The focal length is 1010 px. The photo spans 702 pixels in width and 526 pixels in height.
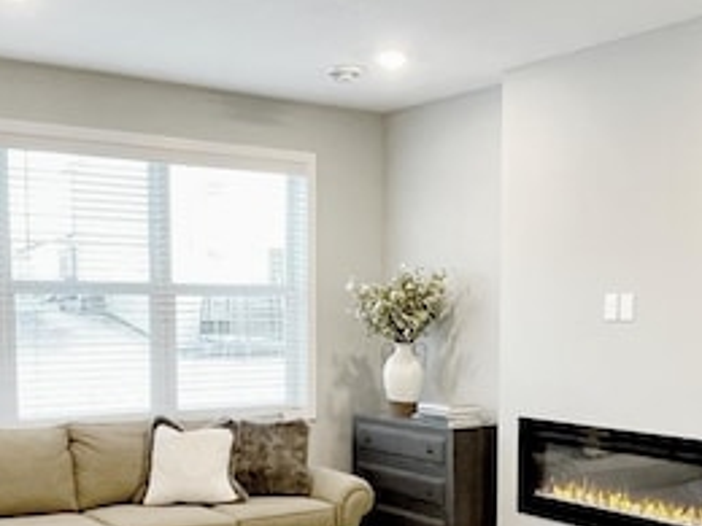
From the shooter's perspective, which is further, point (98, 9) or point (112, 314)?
point (112, 314)

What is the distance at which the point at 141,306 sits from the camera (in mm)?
5599

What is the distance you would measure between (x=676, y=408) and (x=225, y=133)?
2.95m

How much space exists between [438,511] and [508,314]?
3.64 feet

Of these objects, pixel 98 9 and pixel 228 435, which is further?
pixel 228 435

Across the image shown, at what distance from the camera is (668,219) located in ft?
14.4

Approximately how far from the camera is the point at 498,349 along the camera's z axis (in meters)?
5.51

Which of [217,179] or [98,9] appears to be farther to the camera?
[217,179]

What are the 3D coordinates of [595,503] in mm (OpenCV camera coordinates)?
(1165, 1147, 4691)

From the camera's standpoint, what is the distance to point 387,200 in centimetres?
643

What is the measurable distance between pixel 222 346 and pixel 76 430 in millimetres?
1149

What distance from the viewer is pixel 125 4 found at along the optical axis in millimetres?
4191

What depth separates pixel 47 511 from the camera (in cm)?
468

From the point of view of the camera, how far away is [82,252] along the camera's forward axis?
5414mm

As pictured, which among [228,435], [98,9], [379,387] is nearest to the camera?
[98,9]

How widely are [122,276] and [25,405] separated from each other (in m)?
0.86

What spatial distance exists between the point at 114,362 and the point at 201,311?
1.94 ft

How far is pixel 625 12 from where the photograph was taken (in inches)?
167

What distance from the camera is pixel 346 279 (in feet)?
20.5

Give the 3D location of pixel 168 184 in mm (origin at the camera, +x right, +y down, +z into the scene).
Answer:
(-1002, -414, 5708)

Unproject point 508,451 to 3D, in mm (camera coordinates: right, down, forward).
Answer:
(817, 981, 5131)

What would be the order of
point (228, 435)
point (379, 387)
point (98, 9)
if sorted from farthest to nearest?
1. point (379, 387)
2. point (228, 435)
3. point (98, 9)

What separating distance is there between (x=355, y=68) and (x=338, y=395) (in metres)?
2.03
